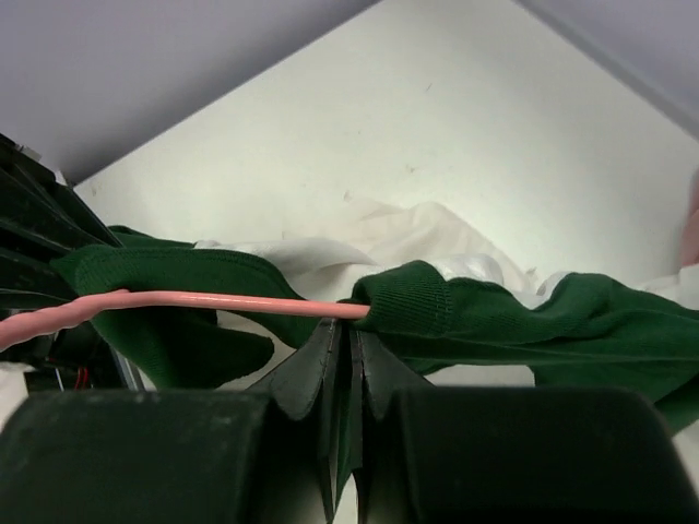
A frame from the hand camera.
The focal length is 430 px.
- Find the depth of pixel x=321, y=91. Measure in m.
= 0.624
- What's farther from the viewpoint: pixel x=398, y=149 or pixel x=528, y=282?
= pixel x=398, y=149
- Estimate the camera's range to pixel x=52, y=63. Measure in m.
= 0.530
